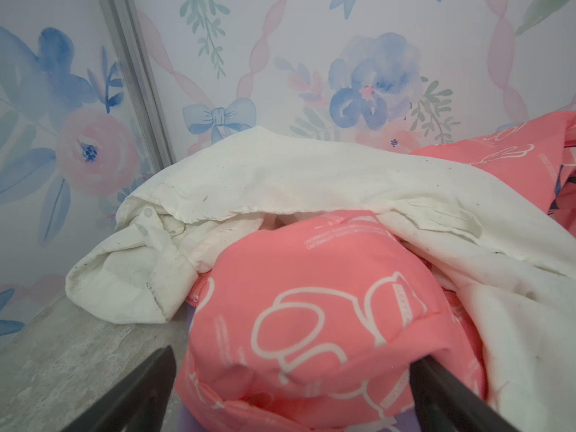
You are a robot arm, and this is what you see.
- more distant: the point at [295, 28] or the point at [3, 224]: point at [295, 28]
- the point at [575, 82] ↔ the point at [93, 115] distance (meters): 0.736
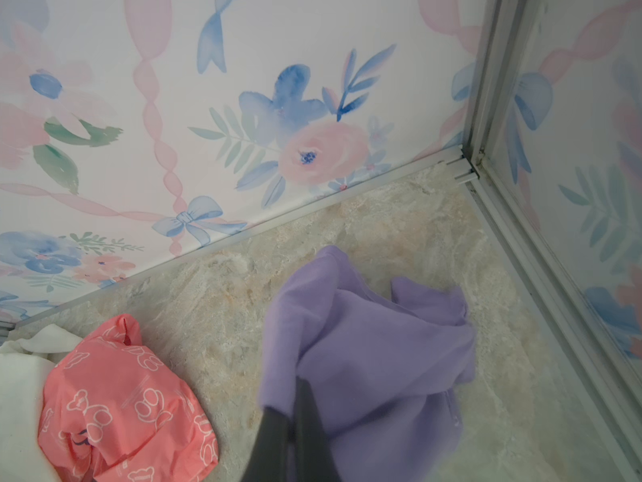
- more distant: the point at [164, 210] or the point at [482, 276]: point at [164, 210]
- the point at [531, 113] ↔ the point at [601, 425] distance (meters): 0.317
